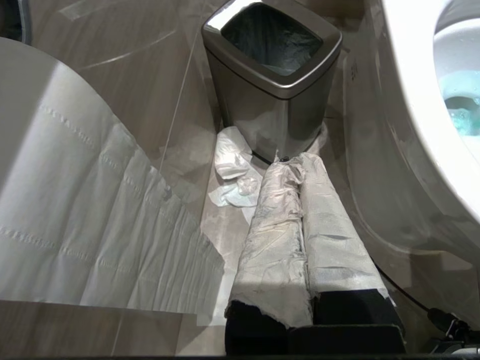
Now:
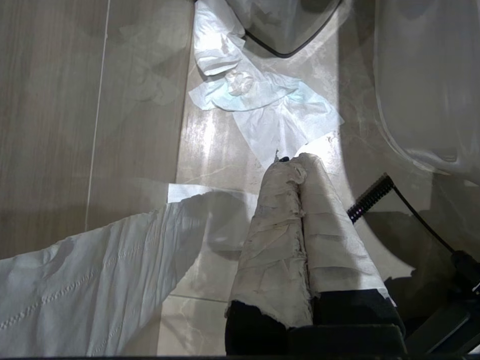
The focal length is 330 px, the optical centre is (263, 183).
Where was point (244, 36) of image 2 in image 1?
[251, 154]
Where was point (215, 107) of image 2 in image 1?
[228, 204]
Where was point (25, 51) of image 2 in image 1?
[135, 134]
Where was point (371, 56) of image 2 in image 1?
[345, 167]
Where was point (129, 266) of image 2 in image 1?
[182, 244]
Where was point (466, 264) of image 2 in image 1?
[438, 316]
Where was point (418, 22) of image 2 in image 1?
[370, 139]
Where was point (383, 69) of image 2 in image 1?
[354, 174]
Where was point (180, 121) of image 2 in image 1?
[200, 215]
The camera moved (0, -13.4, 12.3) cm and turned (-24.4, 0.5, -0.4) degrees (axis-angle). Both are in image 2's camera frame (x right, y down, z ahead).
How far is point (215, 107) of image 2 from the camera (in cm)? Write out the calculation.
Same point in image 1: (228, 204)
Lens distortion: small
With the camera's turn undone = (228, 204) rotated by (24.4, -0.5, 0.4) degrees = (223, 58)
Disparity in y = 58 − 107 = -49 px
Pixels from centre = 58 − 183 = -125 px
Depth = (focal length × move down − pixels from centre × move ahead) / disparity = (330 × (-13.4) − (-125) × 12.3) / (-49) = (-4422 − (-1537.5)) / (-49) = -2884.5 / (-49) = 58.9 cm
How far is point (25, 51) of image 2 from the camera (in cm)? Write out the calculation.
Same point in image 1: (135, 134)
Lens distortion: small
With the camera's turn undone = (135, 134) rotated by (24.4, -0.5, 0.4) degrees = (109, -32)
Disparity in x = 109 − 25 = 84 px
Pixels from centre = 109 − 263 = -154 px
Depth = (focal length × move right − pixels from centre × move ahead) / disparity = (330 × 0 − (-154) × 12.3) / 84 = (0 − (-1894.2)) / 84 = 1894.2 / 84 = 22.6 cm
